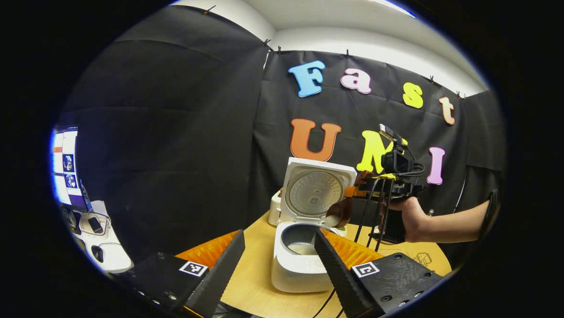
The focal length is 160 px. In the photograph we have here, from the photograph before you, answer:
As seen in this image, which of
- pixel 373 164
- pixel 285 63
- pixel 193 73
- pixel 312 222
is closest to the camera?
pixel 312 222

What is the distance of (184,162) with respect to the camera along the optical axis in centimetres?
63.0

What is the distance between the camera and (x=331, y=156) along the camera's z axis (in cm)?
88.5

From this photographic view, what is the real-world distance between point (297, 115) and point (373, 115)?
0.50m

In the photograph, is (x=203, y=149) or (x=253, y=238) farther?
(x=203, y=149)

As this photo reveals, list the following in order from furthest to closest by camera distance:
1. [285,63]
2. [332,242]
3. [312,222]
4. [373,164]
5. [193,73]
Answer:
[285,63]
[373,164]
[193,73]
[312,222]
[332,242]

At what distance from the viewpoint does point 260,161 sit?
0.99 meters

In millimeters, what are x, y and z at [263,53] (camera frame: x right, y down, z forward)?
(-146, -894, 869)

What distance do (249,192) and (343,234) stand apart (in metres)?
0.68

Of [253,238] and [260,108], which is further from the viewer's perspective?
[260,108]

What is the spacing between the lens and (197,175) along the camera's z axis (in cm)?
69.6

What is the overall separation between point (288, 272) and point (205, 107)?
81.4cm

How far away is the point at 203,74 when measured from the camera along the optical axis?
58.9 cm

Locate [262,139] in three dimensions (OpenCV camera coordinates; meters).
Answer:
(-0.124, -0.143, 0.964)

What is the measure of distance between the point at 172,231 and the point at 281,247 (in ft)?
2.16

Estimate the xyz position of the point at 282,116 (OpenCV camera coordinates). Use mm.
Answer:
(0, -313, 951)

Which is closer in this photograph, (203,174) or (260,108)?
(203,174)

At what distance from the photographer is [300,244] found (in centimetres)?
46.7

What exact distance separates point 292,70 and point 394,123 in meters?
0.81

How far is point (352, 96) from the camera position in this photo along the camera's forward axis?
836 mm

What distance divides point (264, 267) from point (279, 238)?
13.9 centimetres

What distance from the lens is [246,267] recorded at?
340 mm

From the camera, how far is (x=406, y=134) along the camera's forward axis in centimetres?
73.0
